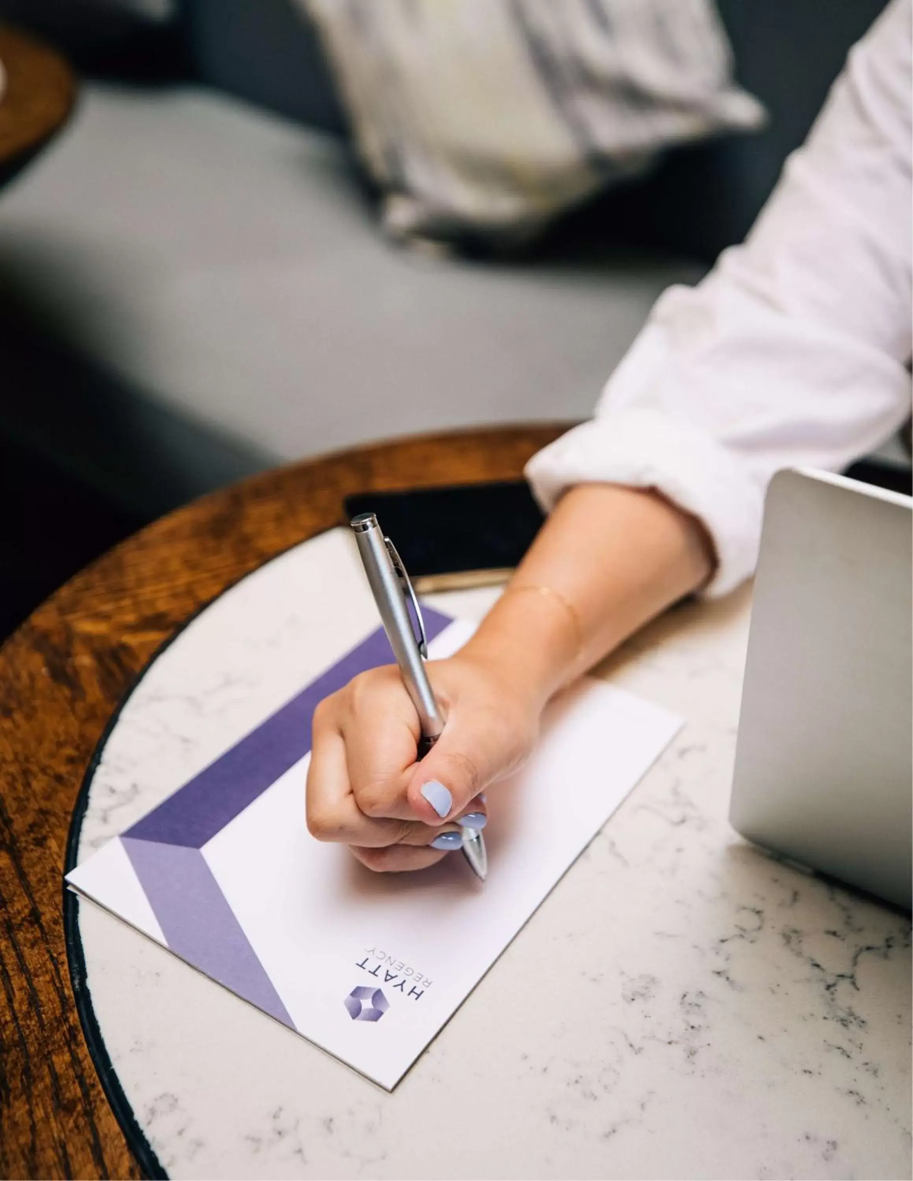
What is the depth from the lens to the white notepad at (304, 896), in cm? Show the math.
Edge pixels: (604, 684), (318, 1047)
Real size across the line of sight ≈ 17.6 cm
Apparent size = sqrt((604 - 318)^2 + (1047 - 684)^2) = 462 px
Focal length ≈ 1090 px
Depth = focal length * real size / apparent size = 1090 * 17.6 / 462 = 41.5 cm
